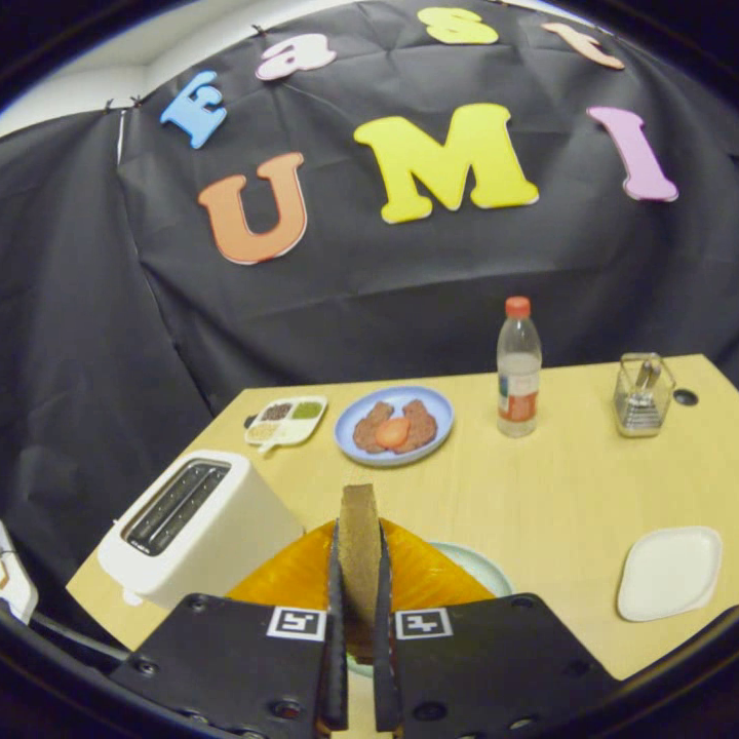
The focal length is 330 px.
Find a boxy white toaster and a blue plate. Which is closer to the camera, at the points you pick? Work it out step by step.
Boxy white toaster: pixel (207, 524), depth ≈ 24.3 cm
Blue plate: pixel (394, 396), depth ≈ 64.9 cm
Depths: 24.3 < 64.9
Answer: boxy white toaster
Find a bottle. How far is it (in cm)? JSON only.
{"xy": [517, 340], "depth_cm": 40.6}
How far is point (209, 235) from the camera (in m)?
0.788
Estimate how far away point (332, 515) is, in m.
0.426
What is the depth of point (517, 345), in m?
0.408
